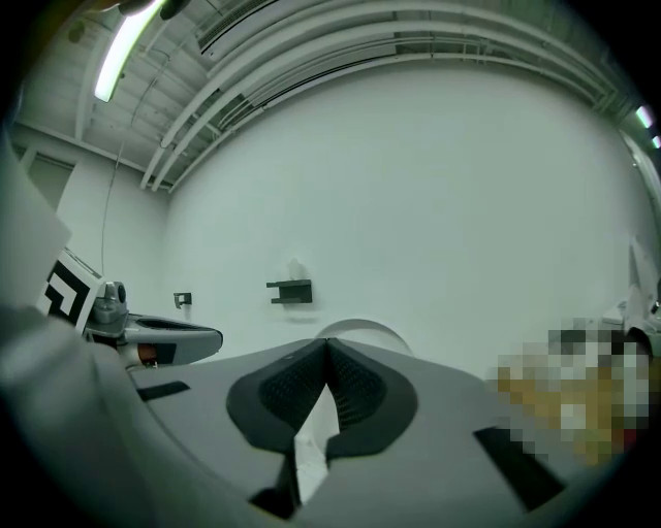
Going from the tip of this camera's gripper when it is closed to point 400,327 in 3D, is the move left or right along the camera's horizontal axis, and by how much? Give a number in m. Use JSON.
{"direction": "right", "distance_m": 0.260}

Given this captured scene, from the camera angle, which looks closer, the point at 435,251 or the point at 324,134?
the point at 435,251

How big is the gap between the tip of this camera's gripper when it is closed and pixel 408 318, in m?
0.516

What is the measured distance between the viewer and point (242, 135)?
109.9cm

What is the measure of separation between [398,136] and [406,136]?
0.132 feet

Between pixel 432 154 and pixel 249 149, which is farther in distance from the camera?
pixel 249 149

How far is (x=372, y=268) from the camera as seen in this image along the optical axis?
1.898 feet

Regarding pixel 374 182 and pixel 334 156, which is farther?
pixel 334 156

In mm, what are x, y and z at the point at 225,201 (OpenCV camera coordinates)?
(-773, -442, 989)

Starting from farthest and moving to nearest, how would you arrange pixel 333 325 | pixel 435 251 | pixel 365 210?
1. pixel 365 210
2. pixel 435 251
3. pixel 333 325

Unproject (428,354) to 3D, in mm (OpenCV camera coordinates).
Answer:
(354, 337, 461)

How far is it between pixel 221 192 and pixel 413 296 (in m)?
1.441

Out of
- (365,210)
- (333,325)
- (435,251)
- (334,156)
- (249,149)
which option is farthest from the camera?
(249,149)

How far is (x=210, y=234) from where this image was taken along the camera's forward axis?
100.5 cm

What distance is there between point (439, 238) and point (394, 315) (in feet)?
1.075

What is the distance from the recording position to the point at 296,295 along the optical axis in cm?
66.7

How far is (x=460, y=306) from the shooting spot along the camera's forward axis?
1.468ft

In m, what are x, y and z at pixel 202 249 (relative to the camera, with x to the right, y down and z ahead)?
(-0.992, -0.095, 1.019)

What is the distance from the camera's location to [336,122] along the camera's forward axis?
2.454 ft

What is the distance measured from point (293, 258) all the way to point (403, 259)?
442mm

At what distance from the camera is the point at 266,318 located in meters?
0.720

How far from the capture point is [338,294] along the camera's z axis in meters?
0.611

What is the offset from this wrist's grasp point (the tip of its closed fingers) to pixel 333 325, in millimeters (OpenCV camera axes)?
(15, 135, 330)

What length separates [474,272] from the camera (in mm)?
442

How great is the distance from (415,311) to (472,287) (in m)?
0.230

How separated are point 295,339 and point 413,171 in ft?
2.946

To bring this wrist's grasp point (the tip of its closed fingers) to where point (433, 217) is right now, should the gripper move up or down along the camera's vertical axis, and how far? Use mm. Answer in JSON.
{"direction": "up", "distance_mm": 221}
